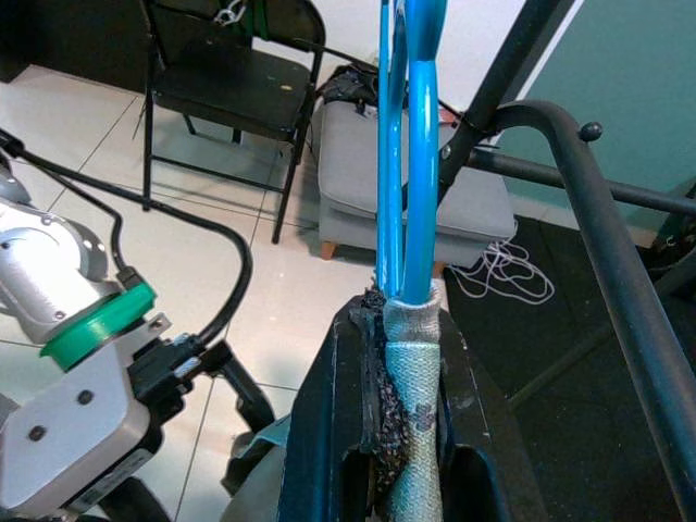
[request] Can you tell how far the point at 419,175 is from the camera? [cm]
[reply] 6.8 cm
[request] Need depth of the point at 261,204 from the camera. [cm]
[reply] 136.9 cm
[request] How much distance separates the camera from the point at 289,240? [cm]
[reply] 132.0 cm
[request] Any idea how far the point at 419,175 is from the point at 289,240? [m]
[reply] 1.267 m
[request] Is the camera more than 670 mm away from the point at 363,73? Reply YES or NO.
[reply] YES
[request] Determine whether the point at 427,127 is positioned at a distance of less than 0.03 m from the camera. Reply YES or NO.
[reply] NO
